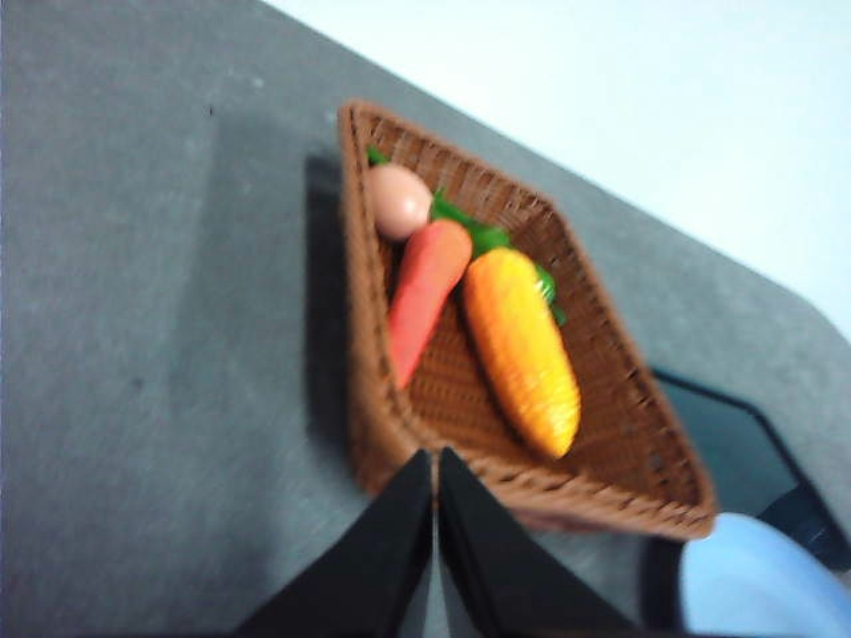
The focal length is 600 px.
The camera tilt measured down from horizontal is 33°.
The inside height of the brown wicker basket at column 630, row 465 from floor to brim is 54 mm.
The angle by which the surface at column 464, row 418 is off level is 0°.
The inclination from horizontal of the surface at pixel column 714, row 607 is 3°.
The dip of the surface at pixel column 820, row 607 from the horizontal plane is 38°.
